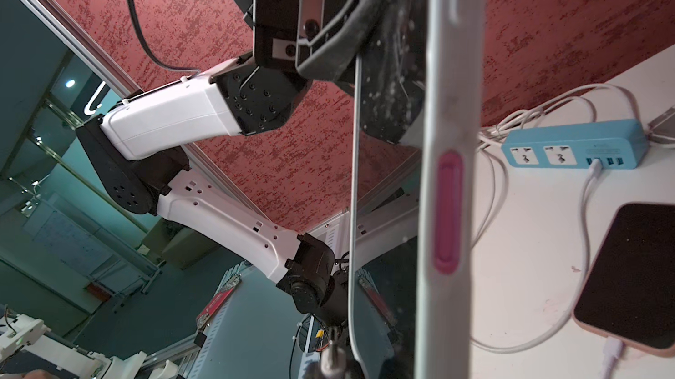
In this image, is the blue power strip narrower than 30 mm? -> No
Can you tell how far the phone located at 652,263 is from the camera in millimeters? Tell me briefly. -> The depth of the phone located at 652,263 is 291 mm.
